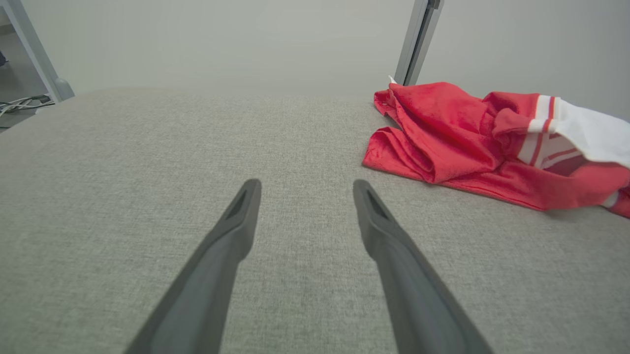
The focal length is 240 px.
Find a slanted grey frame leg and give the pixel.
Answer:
(34, 54)

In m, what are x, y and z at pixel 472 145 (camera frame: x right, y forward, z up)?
(0.147, 0.220, 0.023)

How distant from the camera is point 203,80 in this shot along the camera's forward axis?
26.43 inches

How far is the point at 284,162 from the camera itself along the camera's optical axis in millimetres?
225

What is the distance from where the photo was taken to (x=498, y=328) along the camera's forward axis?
0.426ft

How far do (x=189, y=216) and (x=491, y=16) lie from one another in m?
0.746

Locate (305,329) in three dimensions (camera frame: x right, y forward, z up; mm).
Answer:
(-4, 127, -85)

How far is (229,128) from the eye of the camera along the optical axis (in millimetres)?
270

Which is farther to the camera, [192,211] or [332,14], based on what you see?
[332,14]

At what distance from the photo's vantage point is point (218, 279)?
67mm

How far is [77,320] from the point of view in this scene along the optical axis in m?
0.122

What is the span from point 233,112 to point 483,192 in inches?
11.00

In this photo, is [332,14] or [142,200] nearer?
[142,200]

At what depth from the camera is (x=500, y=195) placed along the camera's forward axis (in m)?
0.198

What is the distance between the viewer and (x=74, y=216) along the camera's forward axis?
17.0 centimetres

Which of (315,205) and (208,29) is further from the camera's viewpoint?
(208,29)

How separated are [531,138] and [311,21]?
532mm

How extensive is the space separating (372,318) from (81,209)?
0.218m
